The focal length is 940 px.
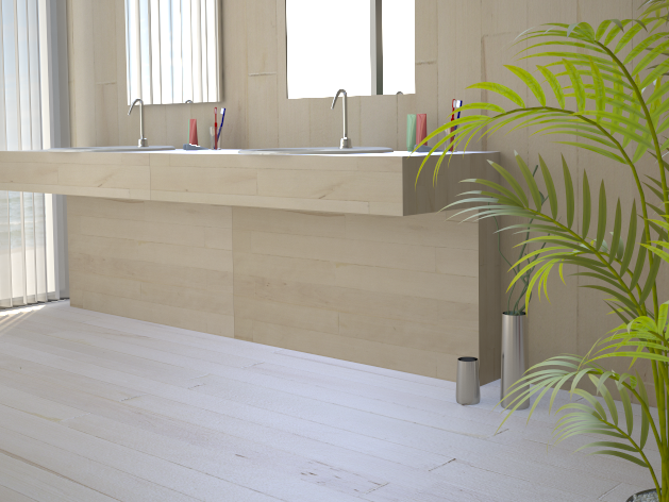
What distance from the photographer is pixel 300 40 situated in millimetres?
3706

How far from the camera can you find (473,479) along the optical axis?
232 cm

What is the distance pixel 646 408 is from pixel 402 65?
2.03 meters

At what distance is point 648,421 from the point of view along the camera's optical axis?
66.0 inches

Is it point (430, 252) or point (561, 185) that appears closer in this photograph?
point (561, 185)

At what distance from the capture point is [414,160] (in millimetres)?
2786

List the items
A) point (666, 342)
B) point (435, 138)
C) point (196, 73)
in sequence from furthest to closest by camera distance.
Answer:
1. point (196, 73)
2. point (435, 138)
3. point (666, 342)

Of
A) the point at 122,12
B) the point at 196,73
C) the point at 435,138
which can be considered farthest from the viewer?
the point at 122,12

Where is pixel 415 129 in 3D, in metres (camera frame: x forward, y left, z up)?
(3.27, -0.28, 0.43)

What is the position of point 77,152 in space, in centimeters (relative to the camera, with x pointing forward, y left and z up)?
(387, 104, 40)

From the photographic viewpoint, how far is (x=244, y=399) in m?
3.06

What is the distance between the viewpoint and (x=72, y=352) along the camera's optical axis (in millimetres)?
3767

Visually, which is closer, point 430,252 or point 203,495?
point 203,495

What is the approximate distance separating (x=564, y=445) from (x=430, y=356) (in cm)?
78

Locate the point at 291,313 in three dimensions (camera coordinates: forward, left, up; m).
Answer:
(3.70, 0.16, -0.24)

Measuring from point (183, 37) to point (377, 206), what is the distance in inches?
68.4

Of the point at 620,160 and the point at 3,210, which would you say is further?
the point at 3,210

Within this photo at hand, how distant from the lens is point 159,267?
13.9 ft

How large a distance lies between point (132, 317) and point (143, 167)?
1046mm

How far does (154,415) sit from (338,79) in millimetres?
1444

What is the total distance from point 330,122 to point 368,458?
5.09ft

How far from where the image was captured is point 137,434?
2744mm

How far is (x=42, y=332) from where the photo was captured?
416cm
